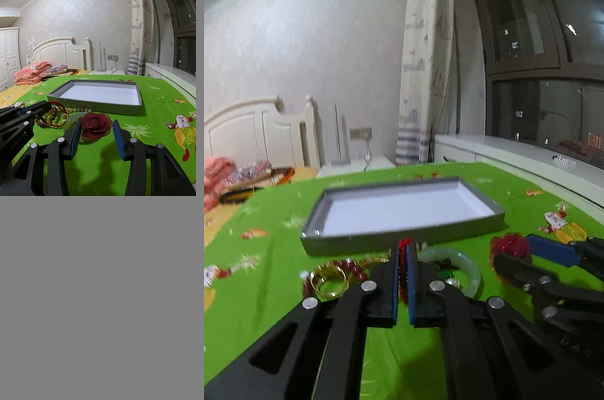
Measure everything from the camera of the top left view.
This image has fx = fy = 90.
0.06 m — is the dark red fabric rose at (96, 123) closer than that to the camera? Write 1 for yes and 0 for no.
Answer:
0
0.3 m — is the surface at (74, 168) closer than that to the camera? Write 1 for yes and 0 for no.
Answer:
1
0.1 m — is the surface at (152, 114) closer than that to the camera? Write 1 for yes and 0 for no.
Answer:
0
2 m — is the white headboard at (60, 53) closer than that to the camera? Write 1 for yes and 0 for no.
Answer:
1
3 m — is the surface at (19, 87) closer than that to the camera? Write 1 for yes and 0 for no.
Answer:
1
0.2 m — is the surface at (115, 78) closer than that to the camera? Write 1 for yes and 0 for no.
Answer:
0
